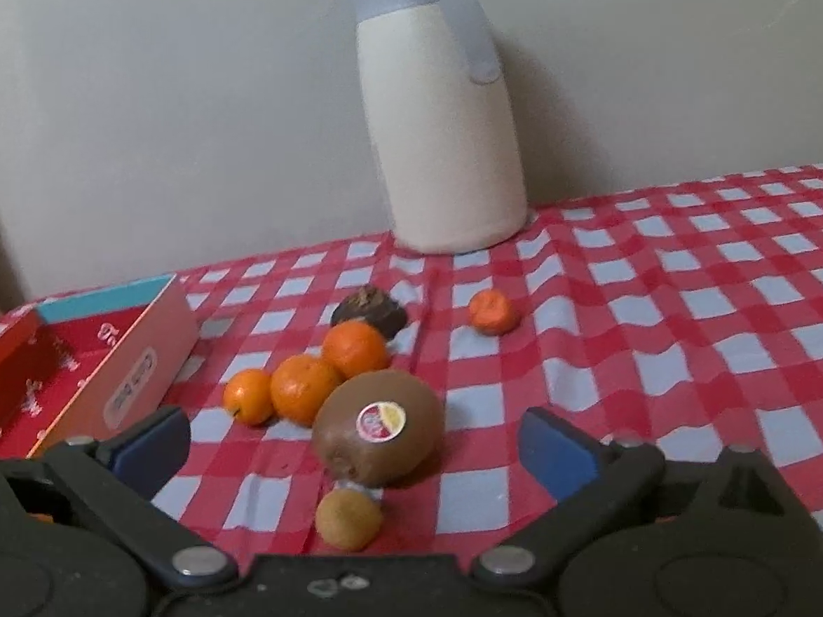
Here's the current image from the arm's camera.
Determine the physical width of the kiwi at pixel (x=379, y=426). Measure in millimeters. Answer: approximately 55 millimeters
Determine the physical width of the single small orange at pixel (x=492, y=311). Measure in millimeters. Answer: approximately 31 millimeters
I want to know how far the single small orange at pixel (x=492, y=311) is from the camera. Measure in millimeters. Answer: approximately 299 millimeters
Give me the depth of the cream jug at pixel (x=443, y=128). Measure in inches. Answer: approximately 15.0 inches
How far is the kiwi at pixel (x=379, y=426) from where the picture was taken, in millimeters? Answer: approximately 201 millimeters
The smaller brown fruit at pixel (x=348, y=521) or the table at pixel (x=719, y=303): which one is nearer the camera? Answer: the smaller brown fruit
